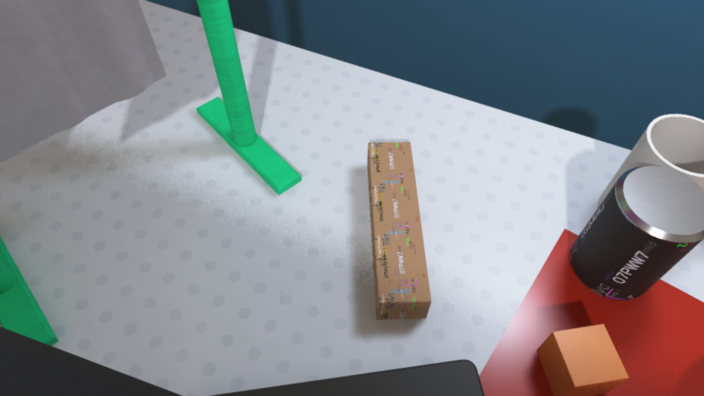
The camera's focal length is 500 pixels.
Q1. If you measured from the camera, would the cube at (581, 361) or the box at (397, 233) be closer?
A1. cube

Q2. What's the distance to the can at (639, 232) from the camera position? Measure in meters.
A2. 0.384

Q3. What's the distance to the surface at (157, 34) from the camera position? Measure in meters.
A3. 0.684

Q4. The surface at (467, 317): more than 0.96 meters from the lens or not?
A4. nope

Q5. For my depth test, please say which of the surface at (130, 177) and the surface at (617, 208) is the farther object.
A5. surface at (130, 177)

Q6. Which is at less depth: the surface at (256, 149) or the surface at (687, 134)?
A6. surface at (687, 134)

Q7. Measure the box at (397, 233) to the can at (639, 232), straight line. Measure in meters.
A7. 0.192

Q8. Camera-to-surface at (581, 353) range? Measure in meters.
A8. 0.388

